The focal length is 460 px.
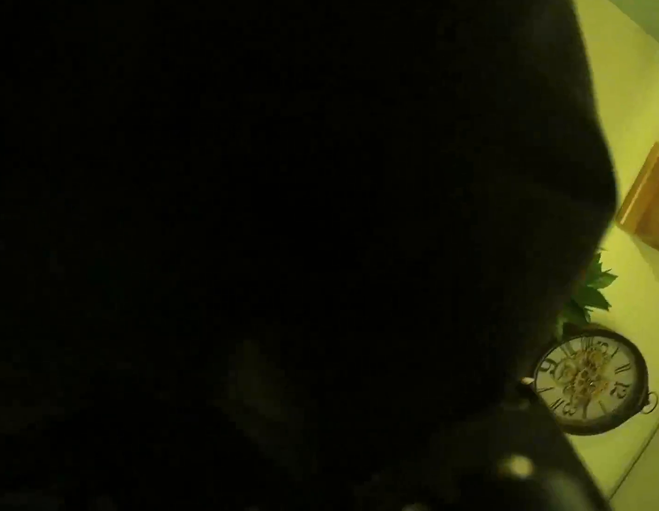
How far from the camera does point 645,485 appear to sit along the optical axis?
1.614 metres

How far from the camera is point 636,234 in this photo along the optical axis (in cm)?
136.2

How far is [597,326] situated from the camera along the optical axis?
143.5 centimetres

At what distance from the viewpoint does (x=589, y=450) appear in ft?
5.315

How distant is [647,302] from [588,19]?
3.222ft

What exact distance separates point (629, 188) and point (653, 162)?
0.384ft

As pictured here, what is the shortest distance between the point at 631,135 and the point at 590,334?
65.4cm

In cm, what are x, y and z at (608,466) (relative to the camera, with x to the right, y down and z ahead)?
(105.8, 83.3, 166.2)

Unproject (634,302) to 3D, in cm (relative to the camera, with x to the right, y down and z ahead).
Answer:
(104.4, 18.3, 148.1)

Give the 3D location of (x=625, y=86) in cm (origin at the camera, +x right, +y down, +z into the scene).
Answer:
(92.7, -50.4, 126.2)

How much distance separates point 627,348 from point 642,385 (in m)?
0.164

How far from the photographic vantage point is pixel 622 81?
125.6 cm

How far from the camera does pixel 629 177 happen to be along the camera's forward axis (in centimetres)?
134.8

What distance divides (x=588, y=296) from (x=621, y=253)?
0.325m

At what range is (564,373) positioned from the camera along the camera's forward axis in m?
1.466

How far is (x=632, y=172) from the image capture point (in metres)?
1.345

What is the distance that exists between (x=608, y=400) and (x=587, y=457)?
263 mm

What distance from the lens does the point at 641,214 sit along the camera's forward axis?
1354 mm
